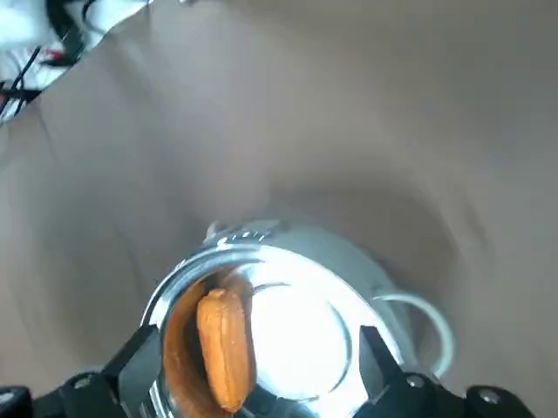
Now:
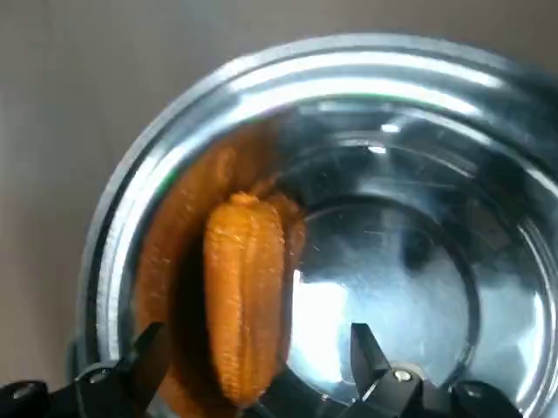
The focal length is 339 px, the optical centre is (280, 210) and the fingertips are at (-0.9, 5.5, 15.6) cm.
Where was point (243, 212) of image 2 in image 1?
[216, 303]
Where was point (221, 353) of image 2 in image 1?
[216, 383]
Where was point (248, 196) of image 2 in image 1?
[219, 290]
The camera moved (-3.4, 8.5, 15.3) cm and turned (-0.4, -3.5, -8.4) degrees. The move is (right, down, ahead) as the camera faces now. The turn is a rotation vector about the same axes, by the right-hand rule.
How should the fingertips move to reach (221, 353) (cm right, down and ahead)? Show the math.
Same point in image 1: (216, 383)
Lens distortion: small, but the shift is too small to rely on once the turn is undone
Depth ≈ 19.5 cm
Right of the camera = (x − centre x) × depth / focal length = (221 − 280) × 19.5 / 339 = -3.4 cm
Down from the camera = (y − centre y) × depth / focal length = (353 − 210) × 19.5 / 339 = 8.2 cm
Offset = (right, down, depth) − fingertips = (-3.4, 8.2, 19.5) − (-0.9, 5.5, 15.6) = (-2.5, 2.7, 3.9) cm
Is that point where the fingertips would close? no
